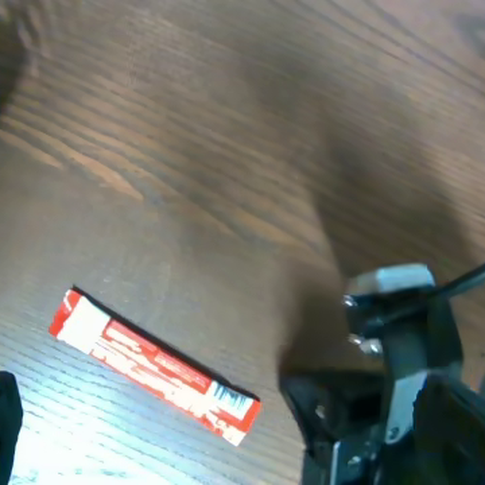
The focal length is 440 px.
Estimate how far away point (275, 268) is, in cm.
33.3
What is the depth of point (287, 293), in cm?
33.1
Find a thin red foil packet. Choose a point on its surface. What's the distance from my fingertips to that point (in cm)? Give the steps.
Where the fingertips would meet: pixel (210, 398), depth ≈ 9.5 cm
Thin red foil packet: pixel (225, 410), depth ≈ 31.5 cm
Forward = object depth − fingertip depth = 31.5 − 9.5 = 22.0 cm
Right of the fingertips ≈ 0.9 cm
Down from the fingertips ≈ 8.6 cm
Straight-line distance = √(forward² + right² + down²) = √(22.0² + 0.9² + 8.6²) = 23.6 cm
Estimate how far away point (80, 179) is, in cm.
32.5
